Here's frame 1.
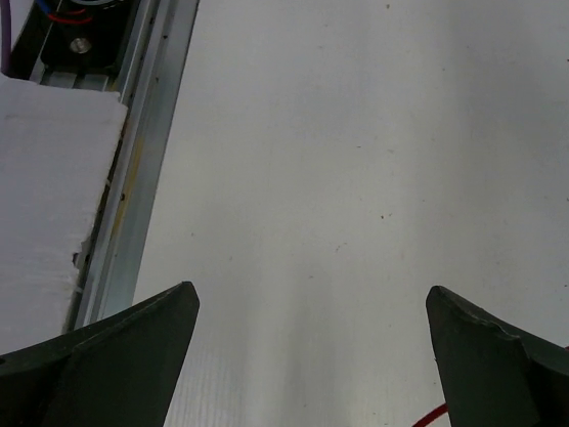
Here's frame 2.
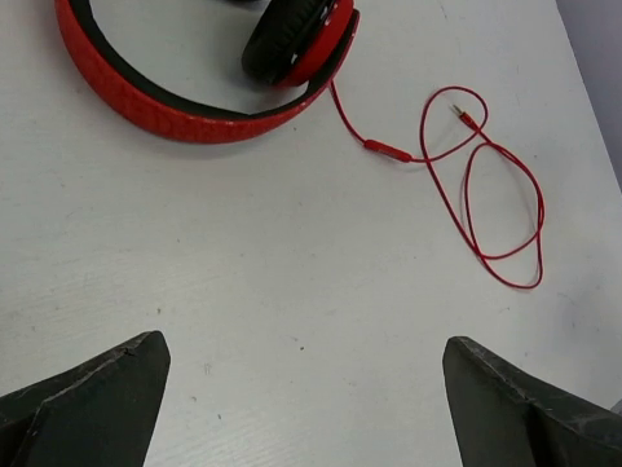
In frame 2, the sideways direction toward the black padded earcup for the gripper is left.
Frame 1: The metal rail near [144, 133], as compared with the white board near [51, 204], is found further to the right in the image.
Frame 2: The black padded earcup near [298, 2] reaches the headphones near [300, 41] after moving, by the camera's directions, 1 mm right, 19 mm down and 9 mm forward.
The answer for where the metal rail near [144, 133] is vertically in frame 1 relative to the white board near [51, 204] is up.
